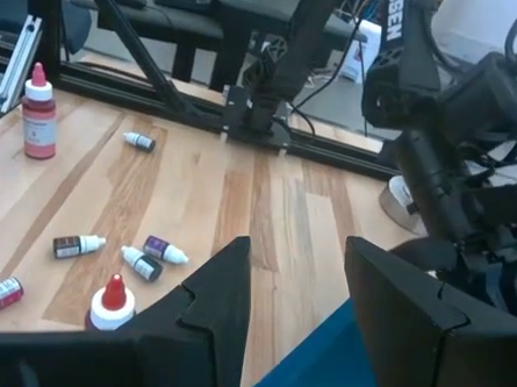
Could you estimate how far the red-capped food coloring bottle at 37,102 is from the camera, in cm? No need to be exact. It's roughly 43 cm from the lens.
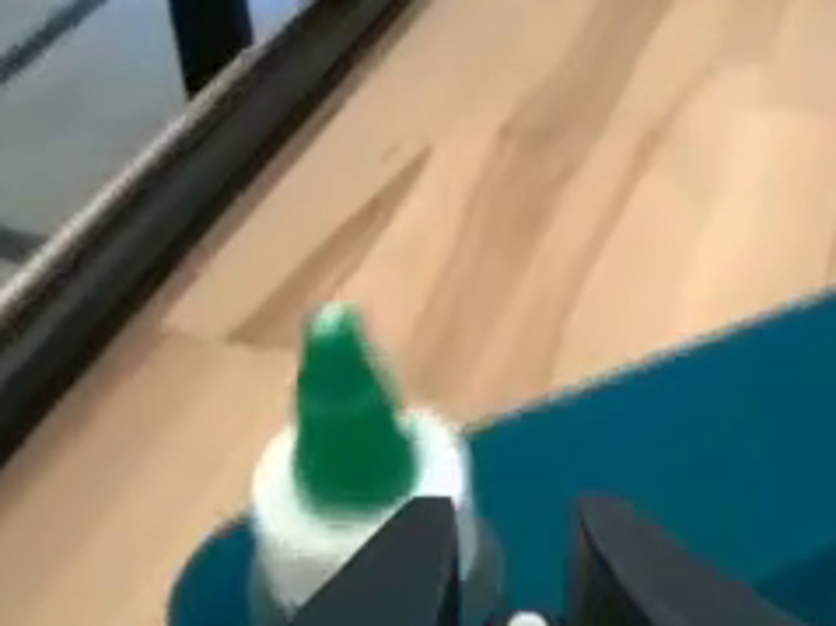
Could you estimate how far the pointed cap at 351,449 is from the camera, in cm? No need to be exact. It's roughly 12 cm from the lens.
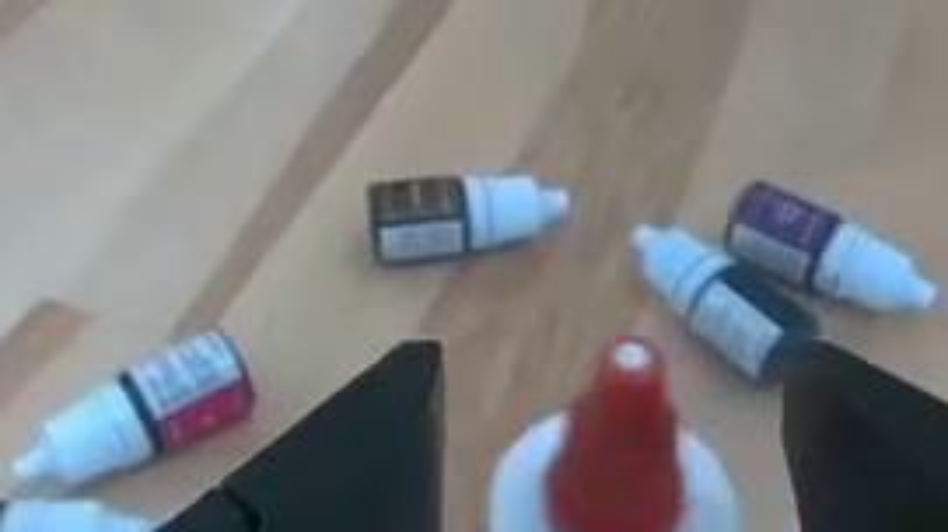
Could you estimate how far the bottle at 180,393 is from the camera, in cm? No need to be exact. It's roughly 23 cm from the lens.
